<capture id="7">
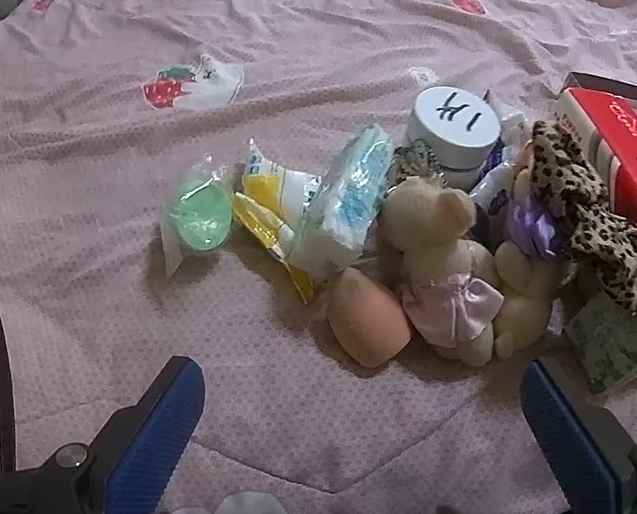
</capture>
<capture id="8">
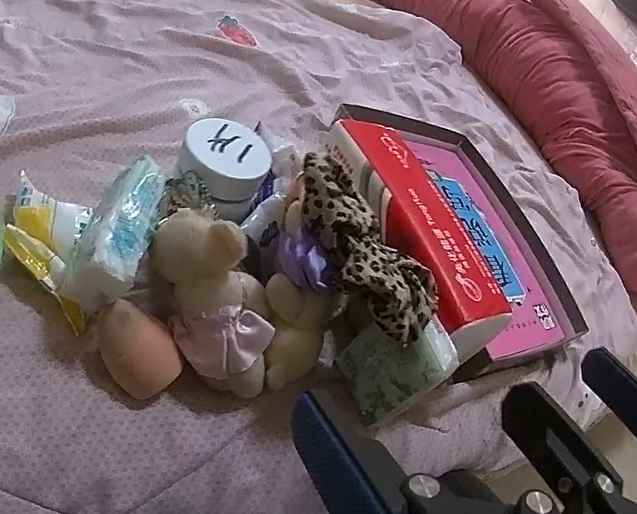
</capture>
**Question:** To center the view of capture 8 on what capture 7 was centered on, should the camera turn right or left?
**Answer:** Left

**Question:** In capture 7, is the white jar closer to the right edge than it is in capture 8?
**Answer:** Yes

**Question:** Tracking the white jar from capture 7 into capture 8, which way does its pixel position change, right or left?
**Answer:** Left

